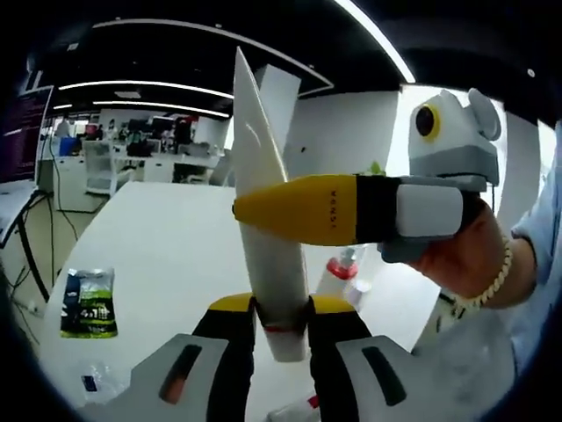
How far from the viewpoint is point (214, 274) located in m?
0.339

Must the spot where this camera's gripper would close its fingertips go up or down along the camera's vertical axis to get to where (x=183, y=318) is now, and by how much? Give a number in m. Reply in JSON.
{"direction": "down", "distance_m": 0.109}

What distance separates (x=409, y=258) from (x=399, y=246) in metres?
0.012

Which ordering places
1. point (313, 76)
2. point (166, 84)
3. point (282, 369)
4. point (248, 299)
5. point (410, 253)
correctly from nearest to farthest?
point (410, 253)
point (248, 299)
point (282, 369)
point (313, 76)
point (166, 84)

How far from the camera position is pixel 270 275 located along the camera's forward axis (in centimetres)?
9.1

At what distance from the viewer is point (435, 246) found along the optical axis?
104 millimetres

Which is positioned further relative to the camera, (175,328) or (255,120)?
(175,328)

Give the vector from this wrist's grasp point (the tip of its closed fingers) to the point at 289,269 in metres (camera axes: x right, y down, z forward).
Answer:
(0.005, -0.021, -0.034)

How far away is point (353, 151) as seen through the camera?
9.020 feet

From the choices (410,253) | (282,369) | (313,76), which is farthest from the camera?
(313,76)

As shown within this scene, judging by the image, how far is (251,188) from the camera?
9.1 cm

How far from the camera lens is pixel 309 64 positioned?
2.371 meters

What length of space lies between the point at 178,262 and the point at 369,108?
10.539ft

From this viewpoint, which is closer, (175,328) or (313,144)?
(175,328)

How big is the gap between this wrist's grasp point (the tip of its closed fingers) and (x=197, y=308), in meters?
0.209

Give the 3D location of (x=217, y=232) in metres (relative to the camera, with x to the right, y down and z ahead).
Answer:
(-0.196, 0.062, 0.520)

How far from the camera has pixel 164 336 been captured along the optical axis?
0.171 meters

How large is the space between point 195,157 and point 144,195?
2.631 metres

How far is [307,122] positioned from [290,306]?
3949 mm

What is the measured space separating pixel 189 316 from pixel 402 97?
10.467 ft

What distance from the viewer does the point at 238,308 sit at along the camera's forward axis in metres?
0.086

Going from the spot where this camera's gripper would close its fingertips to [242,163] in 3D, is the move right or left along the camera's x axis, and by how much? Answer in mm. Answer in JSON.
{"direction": "left", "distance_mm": 19}

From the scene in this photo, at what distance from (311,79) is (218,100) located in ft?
9.280

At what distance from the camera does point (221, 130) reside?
15.676 ft

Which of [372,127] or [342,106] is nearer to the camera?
[372,127]

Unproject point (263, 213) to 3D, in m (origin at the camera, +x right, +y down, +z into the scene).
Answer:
(-0.008, 0.001, 0.074)

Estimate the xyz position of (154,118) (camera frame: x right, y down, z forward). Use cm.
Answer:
(-327.7, -233.7, 340.6)
